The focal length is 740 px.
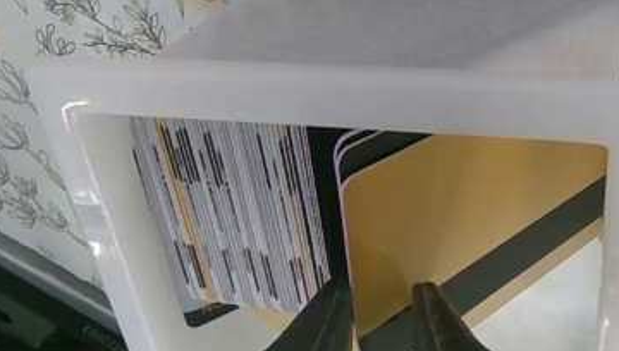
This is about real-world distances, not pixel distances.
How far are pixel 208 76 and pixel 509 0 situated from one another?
82 mm

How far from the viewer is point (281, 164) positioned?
0.148 metres

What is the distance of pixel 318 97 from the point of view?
12.7 centimetres

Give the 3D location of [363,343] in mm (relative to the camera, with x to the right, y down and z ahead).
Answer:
(11, 33, 143)

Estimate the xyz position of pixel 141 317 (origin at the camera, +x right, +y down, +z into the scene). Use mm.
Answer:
(-38, 33, 175)

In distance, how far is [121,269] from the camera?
0.552ft

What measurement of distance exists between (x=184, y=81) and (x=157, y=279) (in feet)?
0.183

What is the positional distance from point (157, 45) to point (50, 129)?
0.082 metres

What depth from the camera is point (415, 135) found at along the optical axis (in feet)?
0.434

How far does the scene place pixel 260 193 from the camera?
6.09 inches

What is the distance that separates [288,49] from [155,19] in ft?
0.238

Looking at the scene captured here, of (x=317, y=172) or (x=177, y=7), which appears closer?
(x=317, y=172)

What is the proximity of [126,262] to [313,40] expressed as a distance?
0.214 feet

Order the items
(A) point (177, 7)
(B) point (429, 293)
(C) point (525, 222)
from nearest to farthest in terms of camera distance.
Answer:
(B) point (429, 293), (C) point (525, 222), (A) point (177, 7)

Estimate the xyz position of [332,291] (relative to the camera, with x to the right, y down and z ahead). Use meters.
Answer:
(0.004, 0.021, 0.131)

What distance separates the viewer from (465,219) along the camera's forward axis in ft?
0.478

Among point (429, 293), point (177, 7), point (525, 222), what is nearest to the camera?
point (429, 293)

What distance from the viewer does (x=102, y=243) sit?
0.546 ft

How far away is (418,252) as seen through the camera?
143 mm

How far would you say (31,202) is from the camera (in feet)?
0.968

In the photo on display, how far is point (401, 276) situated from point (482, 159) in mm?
28

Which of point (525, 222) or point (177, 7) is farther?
point (177, 7)

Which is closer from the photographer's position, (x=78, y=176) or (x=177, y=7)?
(x=78, y=176)
